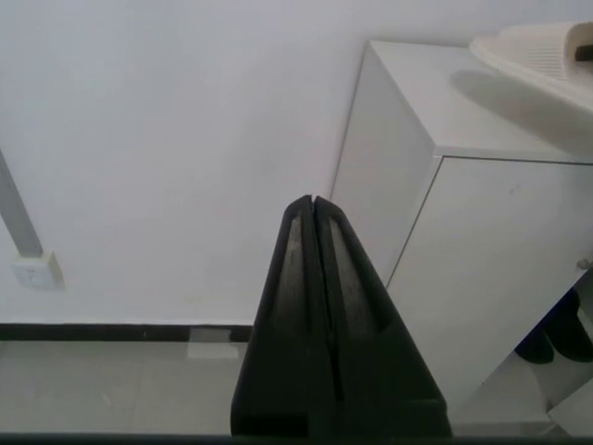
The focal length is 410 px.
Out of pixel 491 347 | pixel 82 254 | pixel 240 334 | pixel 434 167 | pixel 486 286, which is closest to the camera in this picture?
pixel 434 167

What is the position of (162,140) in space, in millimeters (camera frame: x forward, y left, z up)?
(449, 151, 92)

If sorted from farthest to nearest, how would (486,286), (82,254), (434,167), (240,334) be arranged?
(240,334)
(82,254)
(486,286)
(434,167)

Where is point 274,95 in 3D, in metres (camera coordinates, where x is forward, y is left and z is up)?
(0.428, 0.024, 0.134)

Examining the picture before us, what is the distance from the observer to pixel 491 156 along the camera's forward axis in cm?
25.3

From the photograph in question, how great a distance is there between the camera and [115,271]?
58.4cm

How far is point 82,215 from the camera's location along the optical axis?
0.509 m

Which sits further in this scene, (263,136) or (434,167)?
(263,136)

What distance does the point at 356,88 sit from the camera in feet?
1.410

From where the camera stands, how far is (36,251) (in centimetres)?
53.6

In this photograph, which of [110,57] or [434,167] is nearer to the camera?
[434,167]

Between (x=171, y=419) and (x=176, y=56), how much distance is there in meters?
0.533

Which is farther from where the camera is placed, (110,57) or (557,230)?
(110,57)

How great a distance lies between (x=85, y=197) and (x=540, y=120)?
0.479 metres

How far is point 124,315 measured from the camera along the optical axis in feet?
2.155

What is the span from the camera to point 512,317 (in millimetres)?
392

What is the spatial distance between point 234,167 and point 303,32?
17.0 centimetres

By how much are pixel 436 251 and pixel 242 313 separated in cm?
44.6

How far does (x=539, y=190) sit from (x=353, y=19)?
9.14 inches

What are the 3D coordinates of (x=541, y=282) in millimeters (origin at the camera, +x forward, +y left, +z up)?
(354, -211, -52)

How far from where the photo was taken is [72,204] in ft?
1.627

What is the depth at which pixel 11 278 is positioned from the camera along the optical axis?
0.579 m

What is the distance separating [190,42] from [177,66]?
0.027 meters
